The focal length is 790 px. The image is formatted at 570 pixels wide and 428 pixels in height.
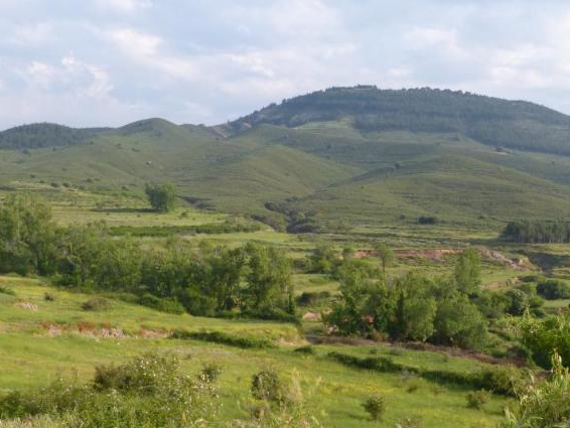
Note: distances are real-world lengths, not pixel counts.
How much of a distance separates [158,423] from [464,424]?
1012 inches

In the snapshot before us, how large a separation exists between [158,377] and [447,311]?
5121 cm

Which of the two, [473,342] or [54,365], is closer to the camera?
[54,365]

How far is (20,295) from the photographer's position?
251 feet

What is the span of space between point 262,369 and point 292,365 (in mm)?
5138

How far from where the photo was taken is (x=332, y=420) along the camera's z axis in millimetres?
40087

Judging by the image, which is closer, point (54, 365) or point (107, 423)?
point (107, 423)

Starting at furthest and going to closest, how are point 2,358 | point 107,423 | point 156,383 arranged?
point 2,358, point 156,383, point 107,423

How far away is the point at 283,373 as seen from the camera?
45.1 meters

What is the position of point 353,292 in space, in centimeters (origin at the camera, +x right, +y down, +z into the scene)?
(703, 797, 7908)

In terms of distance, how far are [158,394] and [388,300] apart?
51.8 meters

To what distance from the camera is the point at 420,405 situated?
159 feet

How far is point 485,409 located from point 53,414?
37.6 metres

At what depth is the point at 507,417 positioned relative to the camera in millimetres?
7079

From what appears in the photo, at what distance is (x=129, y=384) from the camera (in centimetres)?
3139

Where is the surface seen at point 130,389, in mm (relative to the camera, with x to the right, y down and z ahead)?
(-5772, 6663, 30388)

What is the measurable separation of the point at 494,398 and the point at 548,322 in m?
41.0

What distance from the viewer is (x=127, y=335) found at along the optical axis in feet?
209

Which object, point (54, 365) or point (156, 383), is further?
point (54, 365)

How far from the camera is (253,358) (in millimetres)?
59642

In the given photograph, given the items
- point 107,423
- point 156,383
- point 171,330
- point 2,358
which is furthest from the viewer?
point 171,330

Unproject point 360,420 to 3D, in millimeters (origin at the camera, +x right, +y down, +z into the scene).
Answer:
(4008, 11017, 41335)

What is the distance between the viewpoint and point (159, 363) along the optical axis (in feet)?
104
